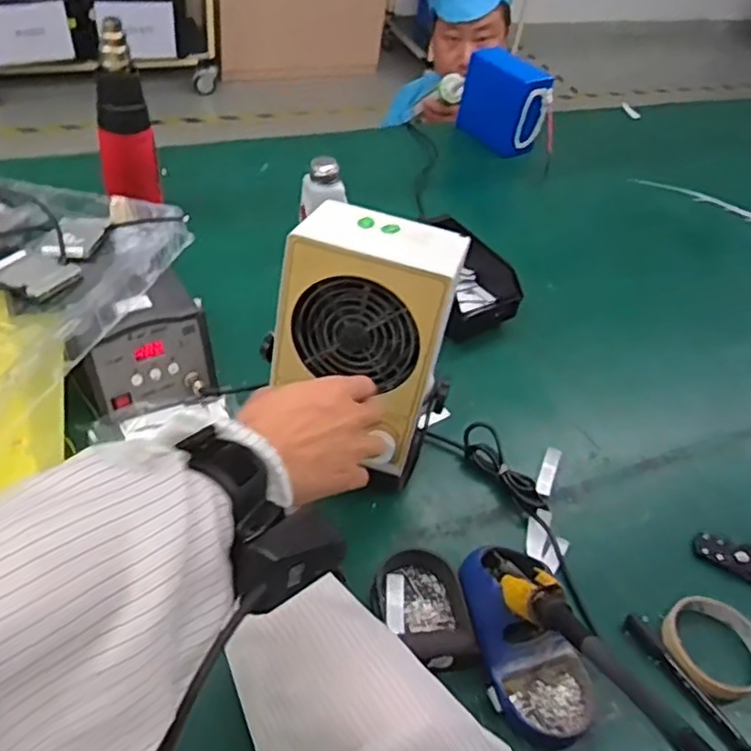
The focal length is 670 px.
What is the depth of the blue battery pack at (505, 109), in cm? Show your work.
Opposite edges: (520, 56), (492, 152)
True size: about 18.1 cm
Size in the image = sqrt((520 - 492)^2 + (152 - 56)^2) = 100 px
Distance = focal length * true size / size in the image = 670 * 18.1 / 100 = 121.3 cm
